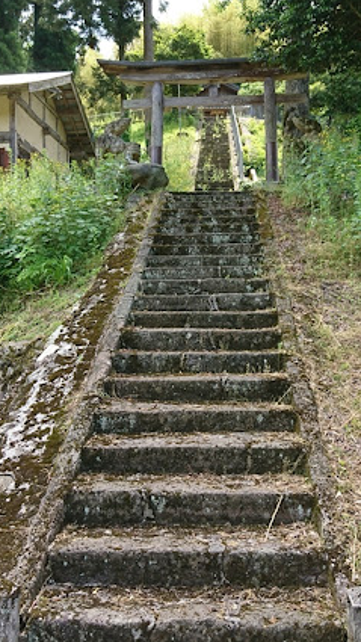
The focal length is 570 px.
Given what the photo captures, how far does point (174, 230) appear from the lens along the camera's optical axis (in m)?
6.99

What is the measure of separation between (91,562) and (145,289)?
312cm

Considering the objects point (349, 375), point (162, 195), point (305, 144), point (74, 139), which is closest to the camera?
point (349, 375)

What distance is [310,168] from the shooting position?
7.96 m

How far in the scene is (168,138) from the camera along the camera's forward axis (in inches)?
941

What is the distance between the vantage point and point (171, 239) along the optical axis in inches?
266

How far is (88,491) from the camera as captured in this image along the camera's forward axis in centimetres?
290

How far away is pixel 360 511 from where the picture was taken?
2728 mm

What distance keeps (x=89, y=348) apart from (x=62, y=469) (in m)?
1.33

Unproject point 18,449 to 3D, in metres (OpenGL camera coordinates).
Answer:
(-0.93, -0.74, -3.30)

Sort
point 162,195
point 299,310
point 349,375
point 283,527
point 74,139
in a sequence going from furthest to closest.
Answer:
1. point 74,139
2. point 162,195
3. point 299,310
4. point 349,375
5. point 283,527

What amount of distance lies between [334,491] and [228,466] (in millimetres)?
603

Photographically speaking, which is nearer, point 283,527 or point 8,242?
point 283,527

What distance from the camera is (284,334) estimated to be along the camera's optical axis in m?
4.31

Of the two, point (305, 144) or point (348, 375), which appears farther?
point (305, 144)

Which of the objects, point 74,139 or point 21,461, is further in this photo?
point 74,139

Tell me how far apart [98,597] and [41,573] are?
277mm

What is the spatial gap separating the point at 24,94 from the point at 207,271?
35.7ft

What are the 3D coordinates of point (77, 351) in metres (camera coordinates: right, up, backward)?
(-0.76, -0.22, -4.24)

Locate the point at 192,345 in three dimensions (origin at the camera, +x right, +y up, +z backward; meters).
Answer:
(0.09, -0.19, -4.39)

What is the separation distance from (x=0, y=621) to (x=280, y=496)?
4.53 feet

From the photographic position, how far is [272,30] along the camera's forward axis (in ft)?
30.5

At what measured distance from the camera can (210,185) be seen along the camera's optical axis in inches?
601
